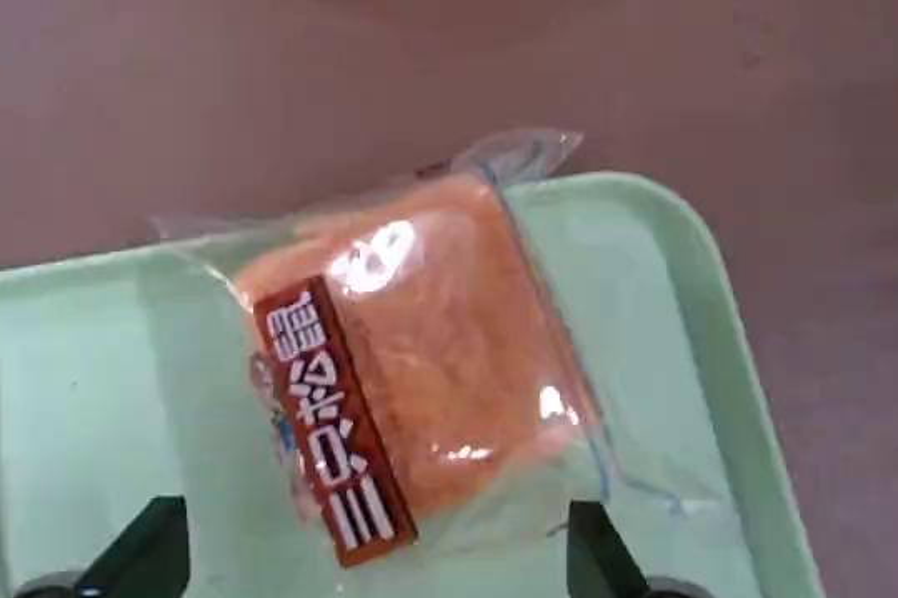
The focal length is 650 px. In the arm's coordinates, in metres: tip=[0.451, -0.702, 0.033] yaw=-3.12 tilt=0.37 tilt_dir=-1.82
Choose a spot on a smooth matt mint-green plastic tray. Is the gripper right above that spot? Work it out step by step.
Smooth matt mint-green plastic tray: pixel (55, 395)
Where the gripper would land: (381, 510)
Error right in the picture ≈ -0.094 m
Error up in the picture ≈ 0.029 m
Picture right, in the arm's axes = (cos(yaw), sin(yaw)) = (cos(-3.12), sin(-3.12)) = (-1.000, -0.022)
Picture up, in the arm's axes = (-sin(yaw), cos(yaw)) = (0.022, -1.000)
Move = error right · picture right + error up · picture up = -0.094 · (-1.000, -0.022) + 0.029 · (0.022, -1.000) = (0.095, -0.027) m
New position = tip + move = (0.451, -0.702) + (0.095, -0.027) = (0.546, -0.729) m
Distance to move = √(0.095² + (-0.027)²) = 0.099 m
Lined up (within 0.02 m)? 0.099 ≥ 0.02, so no
